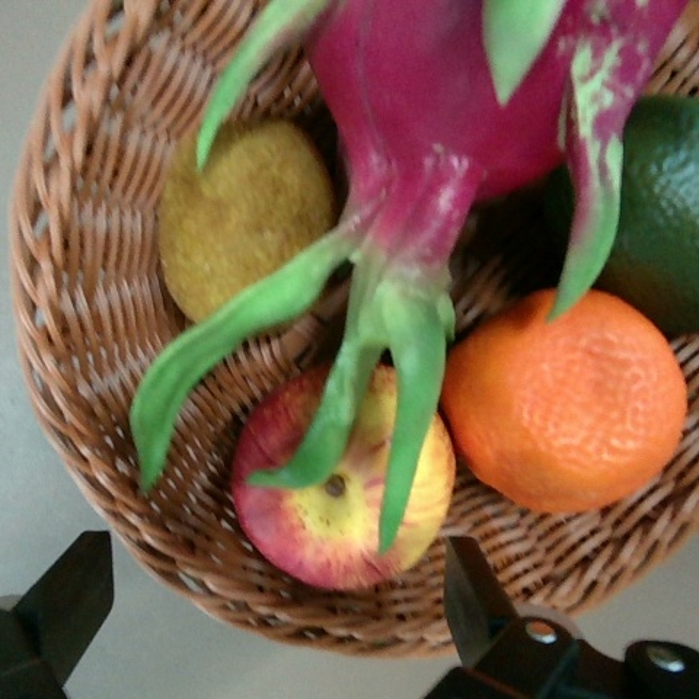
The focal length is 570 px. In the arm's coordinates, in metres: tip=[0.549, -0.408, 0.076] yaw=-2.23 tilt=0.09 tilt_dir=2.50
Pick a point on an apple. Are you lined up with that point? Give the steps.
Apple: pixel (315, 532)
Going straight down, the gripper lands at: (280, 555)
Gap right in the image ≈ 0.010 m
Gap up in the image ≈ 0.008 m
Image right, in the arm's axes = (cos(yaw), sin(yaw)) = (cos(-2.23), sin(-2.23)) = (-0.612, -0.790)
Image up, in the arm's axes = (-sin(yaw), cos(yaw)) = (0.790, -0.612)
Move = gap right × image right + gap up × image up = 0.010 × (-0.612, -0.790) + 0.008 × (0.790, -0.612) = (0.000, -0.013) m
Target = tip + move = (0.549, -0.408) + (0.000, -0.013) = (0.549, -0.421) m
Length of the move = √(0.000² + (-0.013)²) = 0.013 m
Lined up (within 0.02 m)? 0.013 < 0.02, so yes
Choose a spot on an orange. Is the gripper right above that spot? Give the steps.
Orange: pixel (564, 408)
Going straight down, the gripper lands at: (280, 555)
Gap right in the image ≈ 0.081 m
Gap up in the image ≈ 0.047 m
Image right, in the arm's axes = (cos(yaw), sin(yaw)) = (cos(-2.23), sin(-2.23)) = (-0.612, -0.790)
Image up, in the arm's axes = (-sin(yaw), cos(yaw)) = (0.790, -0.612)
Move = gap right × image right + gap up × image up = 0.081 × (-0.612, -0.790) + 0.047 × (0.790, -0.612) = (-0.012, -0.093) m
Target = tip + move = (0.549, -0.408) + (-0.012, -0.093) = (0.537, -0.501) m
Length of the move = √((-0.012)² + (-0.093)²) = 0.094 m
Lined up (within 0.02 m)? 0.094 ≥ 0.02, so no
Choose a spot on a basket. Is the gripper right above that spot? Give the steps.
Basket: pixel (127, 88)
Going straight down, the gripper lands at: (280, 555)
Gap right in the image ≈ -0.040 m
Gap up in the image ≈ 0.138 m
Image right, in the arm's axes = (cos(yaw), sin(yaw)) = (cos(-2.23), sin(-2.23)) = (-0.612, -0.790)
Image up, in the arm's axes = (-sin(yaw), cos(yaw)) = (0.790, -0.612)
Move = gap right × image right + gap up × image up = -0.040 × (-0.612, -0.790) + 0.138 × (0.790, -0.612) = (0.134, -0.053) m
Target = tip + move = (0.549, -0.408) + (0.134, -0.053) = (0.683, -0.461) m
Length of the move = √(0.134² + (-0.053)²) = 0.144 m
Lined up (within 0.02 m)? 0.144 ≥ 0.02, so no
